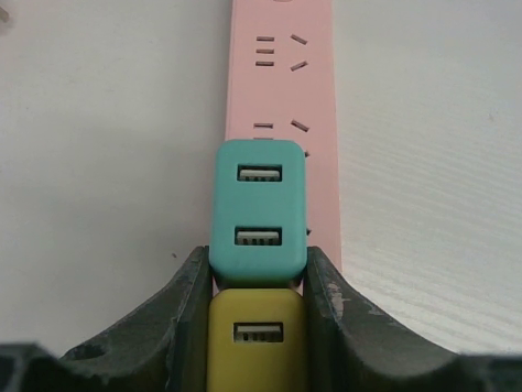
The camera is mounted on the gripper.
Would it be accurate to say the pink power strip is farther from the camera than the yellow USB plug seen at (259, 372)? yes
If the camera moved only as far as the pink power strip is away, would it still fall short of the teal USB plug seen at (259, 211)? no
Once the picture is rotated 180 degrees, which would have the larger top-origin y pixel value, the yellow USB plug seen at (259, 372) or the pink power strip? the pink power strip
